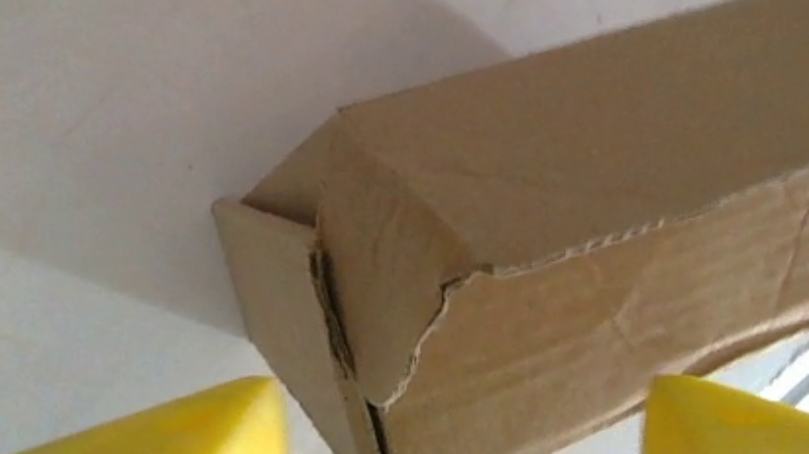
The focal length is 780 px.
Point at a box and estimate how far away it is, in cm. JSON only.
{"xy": [474, 266], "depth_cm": 9.6}
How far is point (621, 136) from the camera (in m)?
0.12
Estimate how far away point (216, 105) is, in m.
0.27
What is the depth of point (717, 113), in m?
0.13
